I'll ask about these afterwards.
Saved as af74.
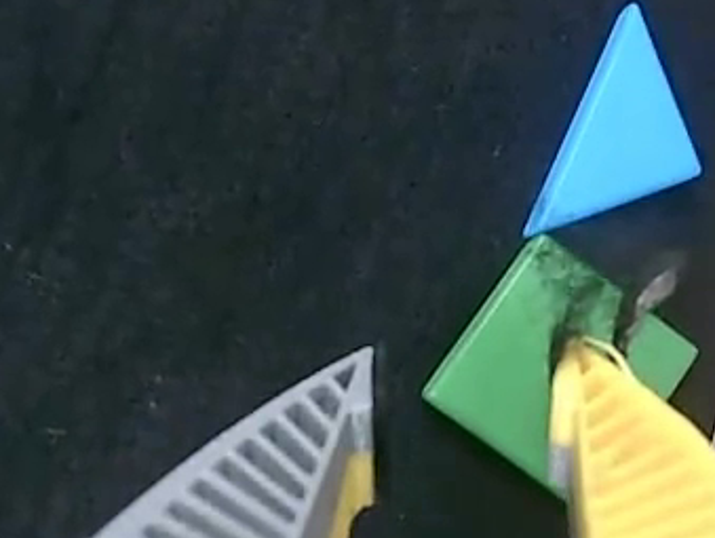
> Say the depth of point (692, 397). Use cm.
16.8 centimeters
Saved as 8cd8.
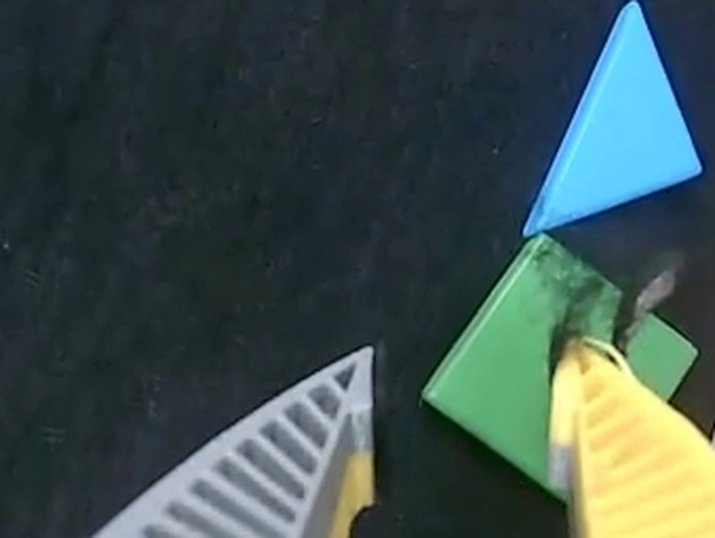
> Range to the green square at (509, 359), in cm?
15.8 centimeters
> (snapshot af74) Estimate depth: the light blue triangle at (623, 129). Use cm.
16.2 centimeters
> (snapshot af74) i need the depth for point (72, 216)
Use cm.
16.3 centimeters
